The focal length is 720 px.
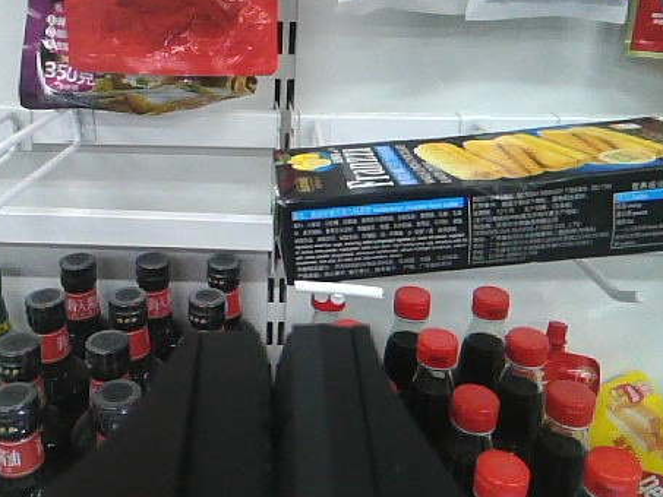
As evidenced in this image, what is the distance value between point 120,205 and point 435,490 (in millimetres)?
599

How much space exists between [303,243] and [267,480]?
21.4cm

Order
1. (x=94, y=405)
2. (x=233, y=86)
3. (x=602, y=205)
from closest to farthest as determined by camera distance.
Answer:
(x=602, y=205), (x=94, y=405), (x=233, y=86)

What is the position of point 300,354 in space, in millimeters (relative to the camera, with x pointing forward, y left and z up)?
(104, 4, -15)

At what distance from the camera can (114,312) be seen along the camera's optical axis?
577 millimetres

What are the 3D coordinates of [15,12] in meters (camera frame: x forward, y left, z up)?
(0.558, 0.254, 0.190)

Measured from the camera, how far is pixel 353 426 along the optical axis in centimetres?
9.1

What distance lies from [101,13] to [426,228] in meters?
0.303

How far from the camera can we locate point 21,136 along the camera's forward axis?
21.93 inches

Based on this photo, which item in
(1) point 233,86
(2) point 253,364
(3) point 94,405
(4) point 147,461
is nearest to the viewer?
(4) point 147,461

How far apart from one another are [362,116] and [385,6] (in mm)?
106

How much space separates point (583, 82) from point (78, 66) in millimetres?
421

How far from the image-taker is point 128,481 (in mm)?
76

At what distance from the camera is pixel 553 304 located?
0.734 metres

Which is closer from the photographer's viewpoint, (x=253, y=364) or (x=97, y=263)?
(x=253, y=364)

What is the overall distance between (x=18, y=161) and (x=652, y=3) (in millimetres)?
534

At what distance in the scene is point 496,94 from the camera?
25.00 inches

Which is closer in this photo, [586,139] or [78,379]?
[586,139]

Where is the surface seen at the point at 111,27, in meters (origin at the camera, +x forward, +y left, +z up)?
(0.479, 0.150, 0.152)

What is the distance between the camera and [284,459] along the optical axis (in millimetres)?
85

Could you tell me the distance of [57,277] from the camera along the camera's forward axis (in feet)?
2.175

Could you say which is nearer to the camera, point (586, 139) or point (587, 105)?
point (586, 139)

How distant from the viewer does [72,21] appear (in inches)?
18.62
